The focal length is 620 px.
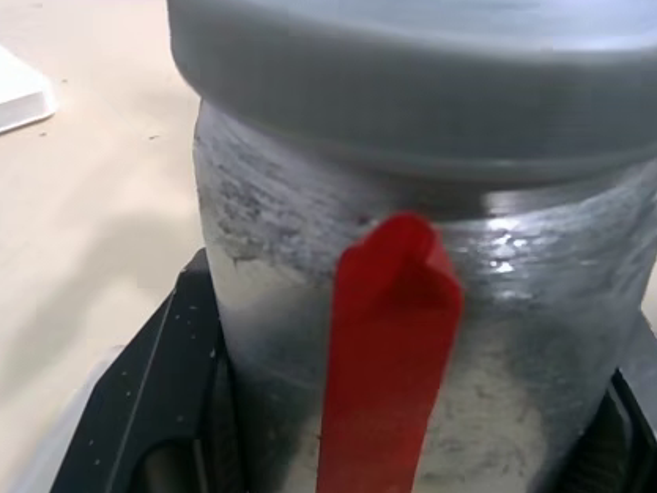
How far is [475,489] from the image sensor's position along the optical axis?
0.064m

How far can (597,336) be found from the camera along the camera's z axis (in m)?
0.059

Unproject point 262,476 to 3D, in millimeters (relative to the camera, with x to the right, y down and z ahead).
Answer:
(-7, 26, 72)

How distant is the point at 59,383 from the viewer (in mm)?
253

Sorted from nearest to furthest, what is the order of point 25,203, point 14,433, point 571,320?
point 571,320, point 14,433, point 25,203

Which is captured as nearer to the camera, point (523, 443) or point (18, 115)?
point (523, 443)

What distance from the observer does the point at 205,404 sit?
62 millimetres

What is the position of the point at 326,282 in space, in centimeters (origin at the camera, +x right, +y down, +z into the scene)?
(0.0, 0.3, 5.5)

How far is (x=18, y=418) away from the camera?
0.241 meters

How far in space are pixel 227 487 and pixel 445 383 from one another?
0.028 meters

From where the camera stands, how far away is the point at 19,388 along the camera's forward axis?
9.88 inches

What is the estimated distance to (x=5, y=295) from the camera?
0.290m

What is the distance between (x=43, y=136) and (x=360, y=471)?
40.4 centimetres

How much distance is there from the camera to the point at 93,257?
311 millimetres

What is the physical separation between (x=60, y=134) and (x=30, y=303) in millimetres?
163

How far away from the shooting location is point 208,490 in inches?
2.47

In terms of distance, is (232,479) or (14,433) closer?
(232,479)

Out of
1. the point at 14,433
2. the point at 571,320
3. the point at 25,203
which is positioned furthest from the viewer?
the point at 25,203

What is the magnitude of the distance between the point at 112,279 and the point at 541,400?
26.9cm

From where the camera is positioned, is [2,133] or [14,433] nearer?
[14,433]

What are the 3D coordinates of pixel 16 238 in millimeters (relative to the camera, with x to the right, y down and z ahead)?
(-161, -4, 322)

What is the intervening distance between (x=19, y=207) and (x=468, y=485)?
34.0 cm

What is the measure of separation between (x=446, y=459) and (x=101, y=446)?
1.30 inches
